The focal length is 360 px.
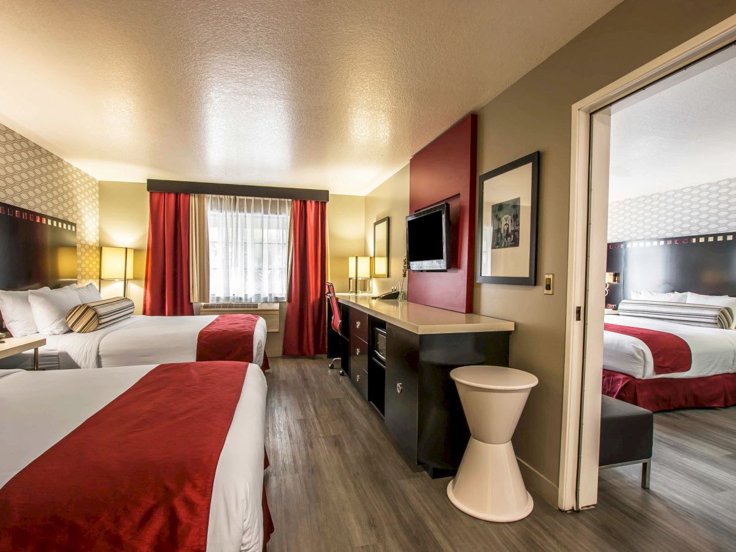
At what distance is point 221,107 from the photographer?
8.88ft

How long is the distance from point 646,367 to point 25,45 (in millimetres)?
4858

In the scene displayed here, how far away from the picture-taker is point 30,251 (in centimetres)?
333

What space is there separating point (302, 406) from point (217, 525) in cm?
233

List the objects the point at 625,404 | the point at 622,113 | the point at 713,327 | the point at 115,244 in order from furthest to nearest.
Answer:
the point at 115,244
the point at 713,327
the point at 622,113
the point at 625,404

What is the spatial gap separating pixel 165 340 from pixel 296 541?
7.19 ft

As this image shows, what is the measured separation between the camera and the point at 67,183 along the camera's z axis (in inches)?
158

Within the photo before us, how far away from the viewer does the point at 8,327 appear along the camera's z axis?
9.93 feet

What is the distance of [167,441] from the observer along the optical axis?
1.27m

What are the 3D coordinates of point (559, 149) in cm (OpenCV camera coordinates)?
(103, -68, 196)

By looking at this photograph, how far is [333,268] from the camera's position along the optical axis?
5.65 m

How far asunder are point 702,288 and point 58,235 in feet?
24.1

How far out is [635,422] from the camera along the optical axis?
2.08 m

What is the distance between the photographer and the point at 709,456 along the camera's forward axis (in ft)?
8.14

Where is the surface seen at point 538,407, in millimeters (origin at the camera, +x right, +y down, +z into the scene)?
(986, 759, 2100)

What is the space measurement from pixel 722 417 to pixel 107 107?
5.61 metres

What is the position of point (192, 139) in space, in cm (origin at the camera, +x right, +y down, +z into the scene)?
(-162, -126, 337)

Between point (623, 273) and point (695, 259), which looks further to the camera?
point (623, 273)

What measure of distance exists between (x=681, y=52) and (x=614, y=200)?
489 cm

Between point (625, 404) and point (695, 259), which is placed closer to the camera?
point (625, 404)

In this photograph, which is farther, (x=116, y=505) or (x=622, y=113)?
(x=622, y=113)

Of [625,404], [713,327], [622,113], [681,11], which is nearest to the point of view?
[681,11]

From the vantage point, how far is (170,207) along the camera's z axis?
489 cm
